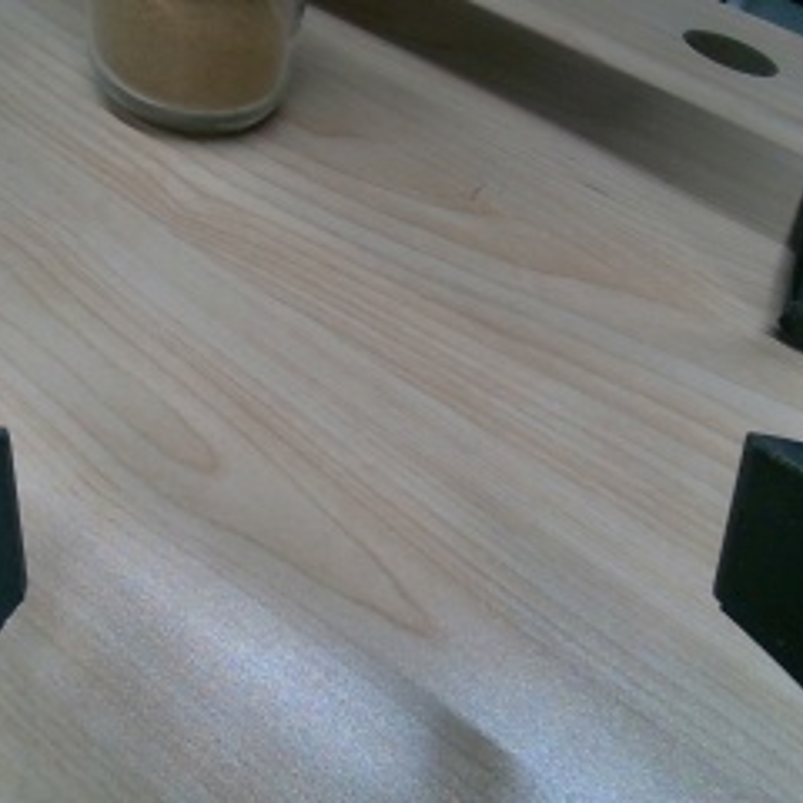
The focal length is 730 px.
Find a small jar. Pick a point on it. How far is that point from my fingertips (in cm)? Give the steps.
Where the fingertips would meet: pixel (360, 443), depth ≈ 11.2 cm
Small jar: pixel (189, 55), depth ≈ 15.2 cm
Ahead = object depth − fingertip depth = 15.2 − 11.2 = 4.0 cm
Right of the fingertips ≈ -3.3 cm
Down from the fingertips ≈ -7.9 cm
Total distance = √(ahead² + right² + down²) = √(4.0² + (-3.3)² + (-7.9)²) = 9.4 cm
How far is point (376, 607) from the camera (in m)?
0.099
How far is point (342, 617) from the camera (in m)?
0.098
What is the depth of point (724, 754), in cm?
9.6
